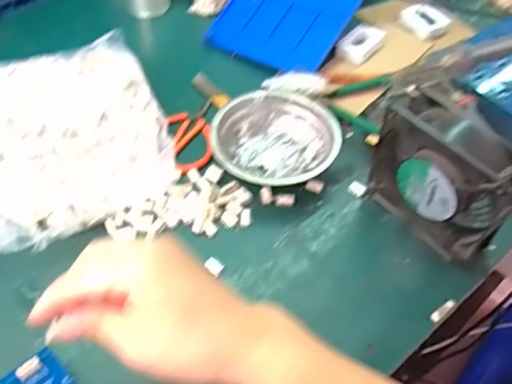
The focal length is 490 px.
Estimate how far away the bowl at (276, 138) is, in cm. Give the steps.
Opposite edges: (210, 138), (343, 138)
True span ≈ 13.7 cm
Apparent span = 343 - 210 = 133 px
Depth = focal length × true span / apparent span = 490 × 13.7 / 133 = 50.5 cm
